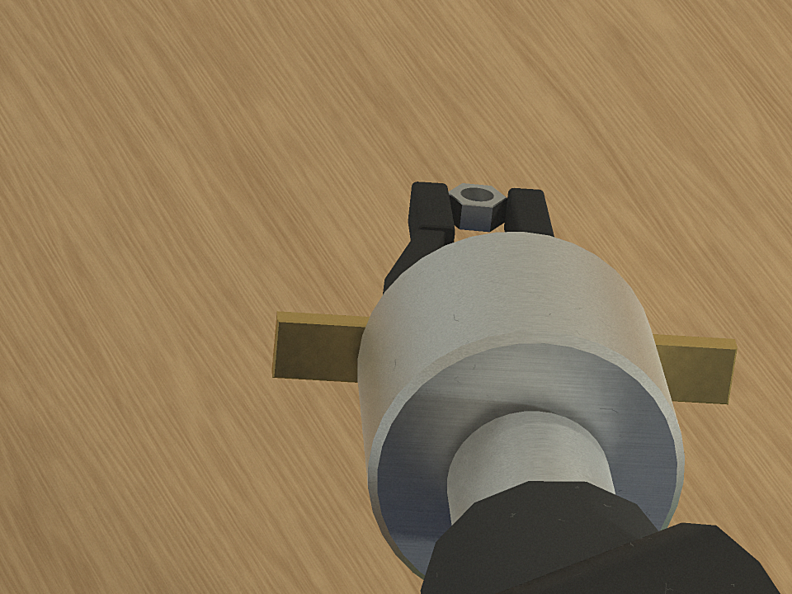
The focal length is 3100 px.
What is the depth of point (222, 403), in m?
2.445
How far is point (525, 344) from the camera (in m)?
0.776
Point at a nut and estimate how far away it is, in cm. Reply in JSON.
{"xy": [478, 207], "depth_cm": 93.5}
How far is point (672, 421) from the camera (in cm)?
78.9
